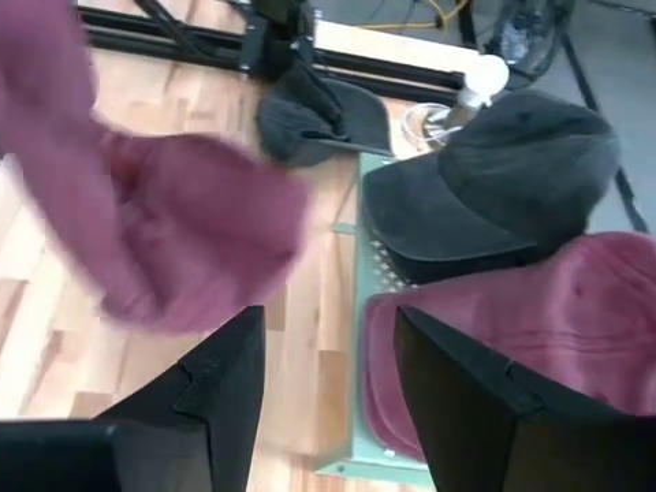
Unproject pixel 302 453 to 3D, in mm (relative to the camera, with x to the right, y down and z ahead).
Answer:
(-28, 227, 483)

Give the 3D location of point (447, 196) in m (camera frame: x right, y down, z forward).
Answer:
(0.107, -0.045, 0.409)

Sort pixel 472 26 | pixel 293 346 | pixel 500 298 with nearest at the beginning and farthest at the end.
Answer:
pixel 500 298, pixel 293 346, pixel 472 26

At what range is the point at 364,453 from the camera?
351 mm

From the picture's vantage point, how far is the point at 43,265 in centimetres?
51.0

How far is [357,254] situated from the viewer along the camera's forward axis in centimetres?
44.5

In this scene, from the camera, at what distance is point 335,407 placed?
20.31 inches

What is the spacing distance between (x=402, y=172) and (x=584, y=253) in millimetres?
181

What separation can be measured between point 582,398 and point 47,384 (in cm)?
52.7

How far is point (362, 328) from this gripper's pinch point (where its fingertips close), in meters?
0.282

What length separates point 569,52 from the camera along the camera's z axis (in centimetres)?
267.8

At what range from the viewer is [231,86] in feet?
2.402

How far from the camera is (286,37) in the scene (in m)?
0.725

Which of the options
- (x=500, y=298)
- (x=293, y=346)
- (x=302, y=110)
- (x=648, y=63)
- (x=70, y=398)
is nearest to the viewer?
(x=500, y=298)

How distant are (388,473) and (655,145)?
263.0cm

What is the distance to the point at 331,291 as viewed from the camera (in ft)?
1.929

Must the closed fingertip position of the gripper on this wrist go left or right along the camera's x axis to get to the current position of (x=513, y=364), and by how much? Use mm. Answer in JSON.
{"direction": "right", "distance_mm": 29}

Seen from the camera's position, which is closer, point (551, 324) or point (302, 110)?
point (551, 324)

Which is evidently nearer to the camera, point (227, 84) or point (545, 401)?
point (545, 401)

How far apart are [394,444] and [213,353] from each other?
308mm

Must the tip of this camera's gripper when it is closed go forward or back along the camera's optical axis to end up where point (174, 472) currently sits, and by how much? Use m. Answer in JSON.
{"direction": "back", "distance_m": 0.064}

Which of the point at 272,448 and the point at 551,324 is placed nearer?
the point at 551,324

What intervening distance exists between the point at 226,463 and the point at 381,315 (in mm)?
302

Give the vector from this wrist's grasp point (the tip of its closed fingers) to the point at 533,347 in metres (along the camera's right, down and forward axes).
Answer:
(0.128, 0.046, 0.182)

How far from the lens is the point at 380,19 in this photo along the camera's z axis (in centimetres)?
245.0

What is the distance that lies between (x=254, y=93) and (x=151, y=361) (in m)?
0.468

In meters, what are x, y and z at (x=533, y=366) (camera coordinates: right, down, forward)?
(0.130, 0.077, 0.290)
